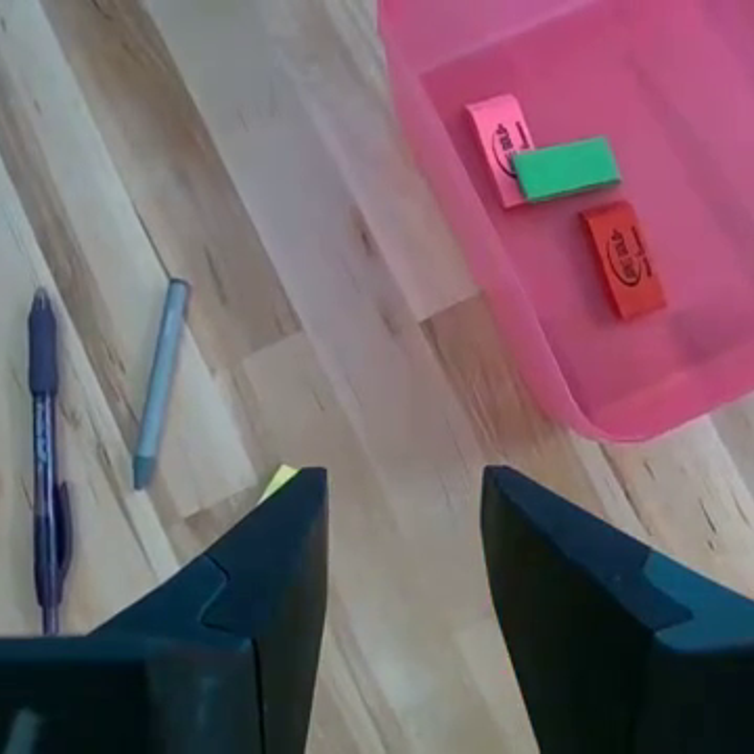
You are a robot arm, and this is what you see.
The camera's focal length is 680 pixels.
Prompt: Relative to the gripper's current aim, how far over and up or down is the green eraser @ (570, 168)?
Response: 0.082 meters to the right, then 0.039 meters up

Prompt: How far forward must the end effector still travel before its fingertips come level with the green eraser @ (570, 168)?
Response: 0.201 meters

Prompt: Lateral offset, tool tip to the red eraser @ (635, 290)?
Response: 0.108 meters to the right

